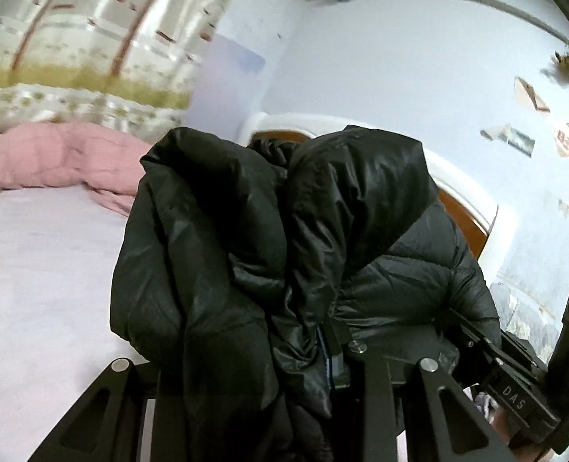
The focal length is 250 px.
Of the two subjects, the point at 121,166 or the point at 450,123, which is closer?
the point at 121,166

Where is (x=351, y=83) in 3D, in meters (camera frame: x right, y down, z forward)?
(0.338, -0.727, 1.018)

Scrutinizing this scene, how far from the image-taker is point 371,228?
0.297 feet

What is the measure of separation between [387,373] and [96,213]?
70.0cm

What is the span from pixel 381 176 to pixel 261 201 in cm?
4.8

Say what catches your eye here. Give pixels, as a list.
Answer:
- pink quilt [34,159]
- bed [34,275]
- patterned curtain [86,44]

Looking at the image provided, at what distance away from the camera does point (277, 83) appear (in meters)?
1.28

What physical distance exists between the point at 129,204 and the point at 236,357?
0.66 metres

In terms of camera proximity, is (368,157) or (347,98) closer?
(368,157)

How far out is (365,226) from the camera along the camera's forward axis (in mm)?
89

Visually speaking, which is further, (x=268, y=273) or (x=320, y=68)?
(x=320, y=68)

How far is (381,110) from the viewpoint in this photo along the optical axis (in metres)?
0.94

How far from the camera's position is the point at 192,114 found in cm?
109.0

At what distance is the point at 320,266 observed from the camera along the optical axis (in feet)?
0.26

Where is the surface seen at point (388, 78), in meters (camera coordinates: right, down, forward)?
(0.498, -0.713, 0.909)

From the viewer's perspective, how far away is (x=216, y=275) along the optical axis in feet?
0.24

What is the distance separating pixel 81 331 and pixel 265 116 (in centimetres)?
134.4

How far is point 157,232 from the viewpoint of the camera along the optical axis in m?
0.08
